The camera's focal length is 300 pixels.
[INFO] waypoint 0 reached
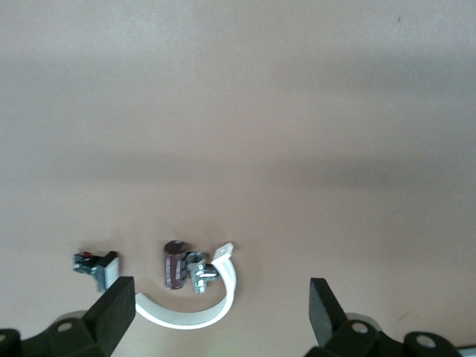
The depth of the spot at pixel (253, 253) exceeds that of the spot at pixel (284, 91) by 8.8 cm.
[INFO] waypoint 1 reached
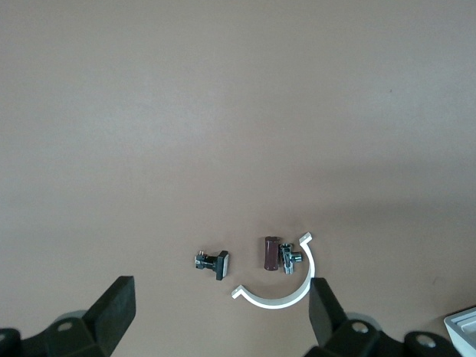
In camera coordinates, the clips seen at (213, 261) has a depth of 58.2 cm.
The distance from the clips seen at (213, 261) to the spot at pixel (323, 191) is 25.4 cm.
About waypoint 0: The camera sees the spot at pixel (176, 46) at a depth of 30.1 cm.
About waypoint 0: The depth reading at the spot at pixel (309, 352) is 8.5 cm.
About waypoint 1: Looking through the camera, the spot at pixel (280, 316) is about 60.8 cm away.
